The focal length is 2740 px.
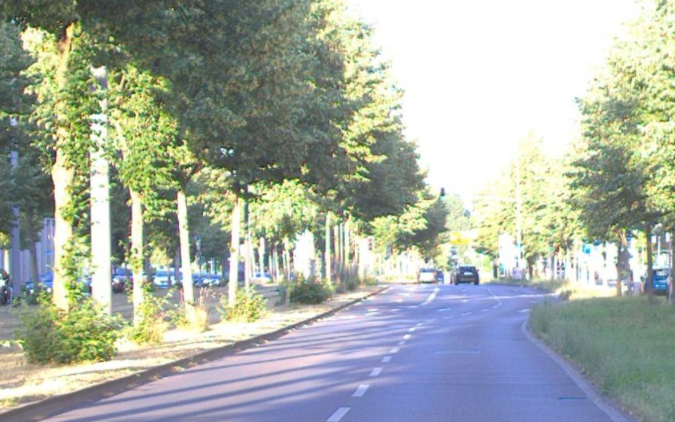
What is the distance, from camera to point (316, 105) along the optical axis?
61.2 meters

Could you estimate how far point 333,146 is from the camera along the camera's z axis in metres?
69.1

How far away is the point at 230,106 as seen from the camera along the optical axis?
4917 cm

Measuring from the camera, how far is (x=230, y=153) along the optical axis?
188 feet

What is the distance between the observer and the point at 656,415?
90.9 feet
